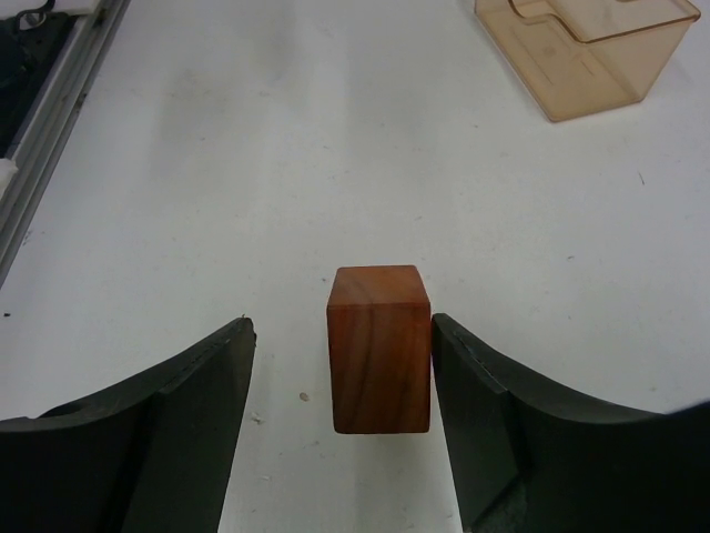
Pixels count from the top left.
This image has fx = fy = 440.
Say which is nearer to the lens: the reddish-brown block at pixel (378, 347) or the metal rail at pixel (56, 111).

reddish-brown block

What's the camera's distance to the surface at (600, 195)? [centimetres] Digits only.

28.0

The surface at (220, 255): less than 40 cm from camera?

yep

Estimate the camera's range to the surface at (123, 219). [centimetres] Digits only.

30.8

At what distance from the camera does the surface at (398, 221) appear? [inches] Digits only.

11.2

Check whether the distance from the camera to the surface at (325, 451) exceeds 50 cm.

nope

